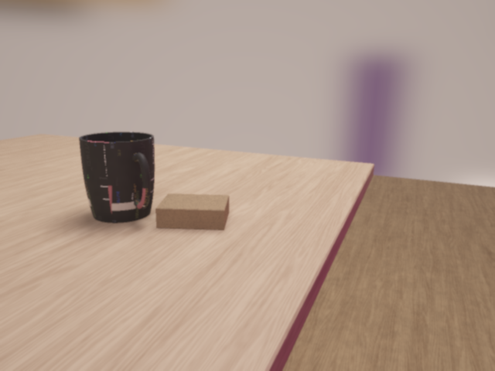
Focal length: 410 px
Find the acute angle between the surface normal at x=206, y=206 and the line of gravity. 2°.
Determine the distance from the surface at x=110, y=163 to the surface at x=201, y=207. 12.4 centimeters.
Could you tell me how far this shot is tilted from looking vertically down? 75°.
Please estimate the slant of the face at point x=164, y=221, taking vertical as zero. 0°.
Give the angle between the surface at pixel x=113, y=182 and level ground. 87°.
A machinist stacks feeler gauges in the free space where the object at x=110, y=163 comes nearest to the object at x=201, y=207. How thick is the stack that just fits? 1.1 centimeters.
